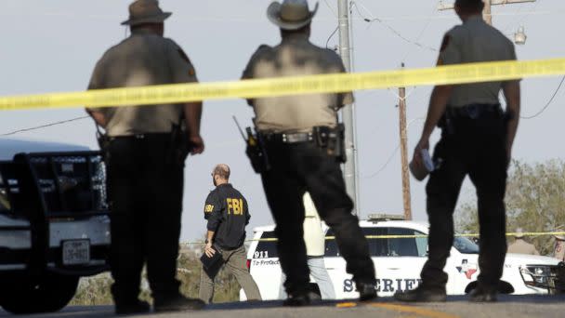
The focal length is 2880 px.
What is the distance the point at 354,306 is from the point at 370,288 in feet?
2.20

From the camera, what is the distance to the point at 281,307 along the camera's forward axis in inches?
715

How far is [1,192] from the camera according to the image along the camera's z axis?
20.7 m

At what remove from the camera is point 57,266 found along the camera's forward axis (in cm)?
2045

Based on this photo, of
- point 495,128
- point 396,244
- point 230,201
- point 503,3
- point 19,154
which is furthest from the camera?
point 503,3

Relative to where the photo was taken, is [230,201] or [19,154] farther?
[230,201]

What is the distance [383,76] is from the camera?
16.4 m

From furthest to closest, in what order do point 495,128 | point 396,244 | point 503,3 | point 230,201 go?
point 503,3, point 396,244, point 230,201, point 495,128

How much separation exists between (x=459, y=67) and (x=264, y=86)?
3.68 feet

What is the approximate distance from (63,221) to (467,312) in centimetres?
543

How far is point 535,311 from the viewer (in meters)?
16.6

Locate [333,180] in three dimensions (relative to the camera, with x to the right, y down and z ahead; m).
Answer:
(0.31, 0.13, 17.77)

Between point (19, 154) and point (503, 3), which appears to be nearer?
point (19, 154)

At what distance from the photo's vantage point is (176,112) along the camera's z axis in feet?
58.7

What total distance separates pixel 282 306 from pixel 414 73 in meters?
2.83

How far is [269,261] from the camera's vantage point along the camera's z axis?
1580 inches

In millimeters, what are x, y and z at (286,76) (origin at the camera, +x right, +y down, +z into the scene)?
(26, -508, 17797)

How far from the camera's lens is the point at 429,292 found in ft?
59.4

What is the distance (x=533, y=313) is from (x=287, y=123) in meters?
2.40

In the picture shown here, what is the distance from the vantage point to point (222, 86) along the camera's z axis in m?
16.6

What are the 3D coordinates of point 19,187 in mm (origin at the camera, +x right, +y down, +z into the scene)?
(-1903, 206, 20891)

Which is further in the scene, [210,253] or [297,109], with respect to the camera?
[210,253]

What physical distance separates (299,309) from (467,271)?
22.5 m
